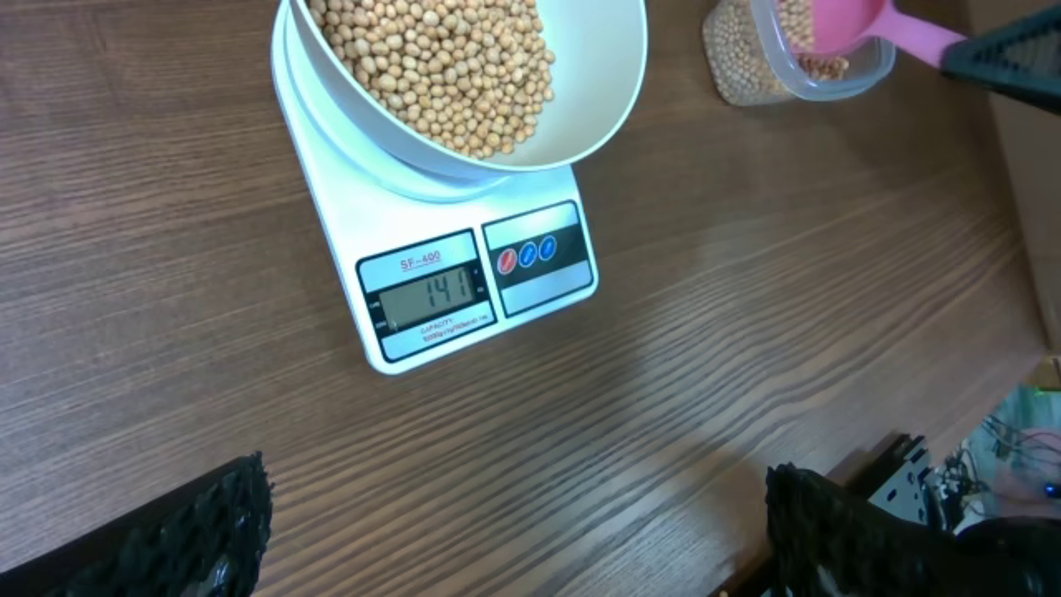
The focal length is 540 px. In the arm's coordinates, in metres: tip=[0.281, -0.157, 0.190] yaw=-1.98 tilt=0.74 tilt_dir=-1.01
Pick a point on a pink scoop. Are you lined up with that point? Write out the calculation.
Pink scoop: pixel (915, 38)
Spot straight below the gripper: (344, 410)
Offset right in the picture ≈ 0.329 m
Offset up in the picture ≈ 0.243 m
Picture right, in the arm's axes = (cos(yaw), sin(yaw)) = (cos(-1.98), sin(-1.98)) = (-0.398, -0.917)
Picture up, in the arm's axes = (-sin(yaw), cos(yaw)) = (0.917, -0.398)
Move = offset right × picture right + offset up × picture up = 0.329 × (-0.398, -0.917) + 0.243 × (0.917, -0.398) = (0.092, -0.398) m
New position = tip + move = (0.281, -0.157) + (0.092, -0.398) = (0.373, -0.555) m
Length of the move = √(0.092² + (-0.398)²) = 0.408 m
Lined up (within 0.02 m)? 0.408 ≥ 0.02, so no
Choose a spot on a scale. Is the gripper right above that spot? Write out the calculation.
Scale: pixel (461, 254)
Spot straight below the gripper: (344, 410)
Offset right in the picture ≈ 0.053 m
Offset up in the picture ≈ 0.084 m
Picture right, in the arm's axes = (cos(yaw), sin(yaw)) = (cos(-1.98), sin(-1.98)) = (-0.398, -0.917)
Picture up, in the arm's axes = (-sin(yaw), cos(yaw)) = (0.917, -0.398)
Move = offset right × picture right + offset up × picture up = 0.053 × (-0.398, -0.917) + 0.084 × (0.917, -0.398) = (0.056, -0.082) m
New position = tip + move = (0.281, -0.157) + (0.056, -0.082) = (0.337, -0.239) m
Length of the move = √(0.056² + (-0.082)²) = 0.099 m
Lined up (within 0.02 m)? 0.099 ≥ 0.02, so no
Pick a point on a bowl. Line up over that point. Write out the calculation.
Bowl: pixel (594, 33)
Spot straight below the gripper: (344, 410)
Offset right in the picture ≈ 0.104 m
Offset up in the picture ≈ 0.199 m
Picture right, in the arm's axes = (cos(yaw), sin(yaw)) = (cos(-1.98), sin(-1.98)) = (-0.398, -0.917)
Picture up, in the arm's axes = (-sin(yaw), cos(yaw)) = (0.917, -0.398)
Move = offset right × picture right + offset up × picture up = 0.104 × (-0.398, -0.917) + 0.199 × (0.917, -0.398) = (0.141, -0.175) m
New position = tip + move = (0.281, -0.157) + (0.141, -0.175) = (0.422, -0.332) m
Length of the move = √(0.141² + (-0.175)²) = 0.225 m
Lined up before moving (within 0.02 m)? 0.225 ≥ 0.02, so no
